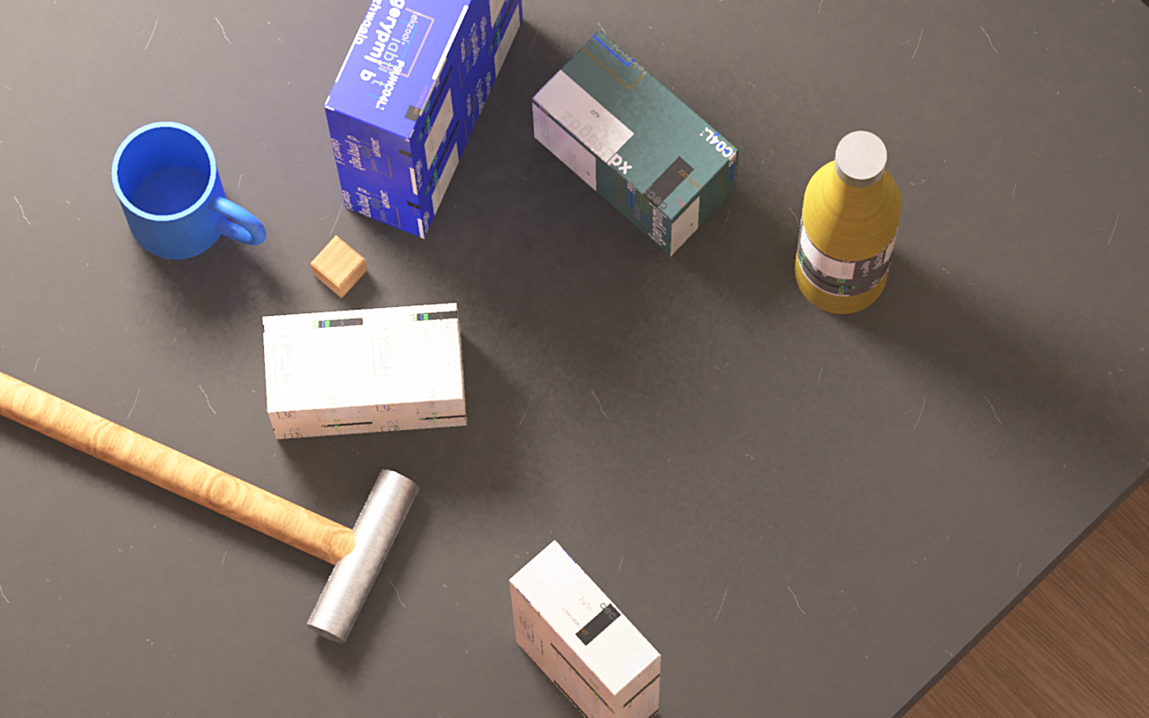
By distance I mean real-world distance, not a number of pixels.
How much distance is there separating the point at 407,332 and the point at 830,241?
0.28 metres

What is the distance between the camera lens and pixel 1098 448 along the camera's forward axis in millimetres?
2635

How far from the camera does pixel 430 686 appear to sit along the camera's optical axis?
2.60 m

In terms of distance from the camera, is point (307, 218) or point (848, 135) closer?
point (848, 135)

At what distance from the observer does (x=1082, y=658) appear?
352.5 centimetres

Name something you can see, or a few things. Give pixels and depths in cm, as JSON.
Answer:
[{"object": "box", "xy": [635, 142], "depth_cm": 261.2}, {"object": "hammer", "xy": [236, 499], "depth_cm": 260.6}]

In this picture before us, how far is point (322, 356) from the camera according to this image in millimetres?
2590

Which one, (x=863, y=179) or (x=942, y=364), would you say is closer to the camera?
(x=863, y=179)

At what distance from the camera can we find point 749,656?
260.0cm

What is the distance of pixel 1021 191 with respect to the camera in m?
2.68

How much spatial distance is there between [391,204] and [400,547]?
21.9 centimetres

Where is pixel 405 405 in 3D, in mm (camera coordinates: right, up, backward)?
(-106, -29, -2586)

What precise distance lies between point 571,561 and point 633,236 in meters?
0.31

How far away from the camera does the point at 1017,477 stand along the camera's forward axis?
2.63 m

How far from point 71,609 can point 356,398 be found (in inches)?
9.00

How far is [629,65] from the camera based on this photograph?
2.63m

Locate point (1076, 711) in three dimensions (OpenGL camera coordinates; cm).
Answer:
(42.7, -30.0, -351.2)
